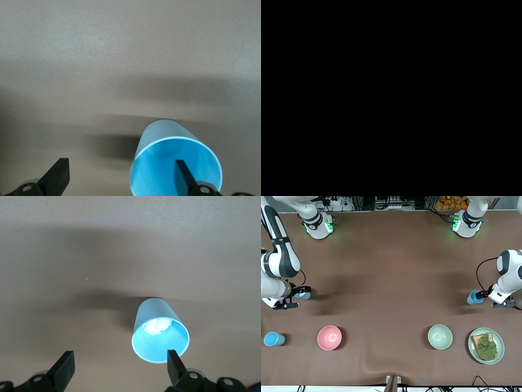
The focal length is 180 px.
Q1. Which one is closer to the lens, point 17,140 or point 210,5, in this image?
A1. Point 210,5

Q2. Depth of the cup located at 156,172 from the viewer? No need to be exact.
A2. 201 mm

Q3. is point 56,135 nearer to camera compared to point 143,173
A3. No

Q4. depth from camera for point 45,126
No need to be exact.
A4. 233 mm

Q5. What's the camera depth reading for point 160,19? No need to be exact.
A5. 202 mm

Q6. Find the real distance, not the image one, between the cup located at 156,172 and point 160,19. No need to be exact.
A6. 174 mm

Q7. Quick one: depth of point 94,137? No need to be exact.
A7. 232 mm

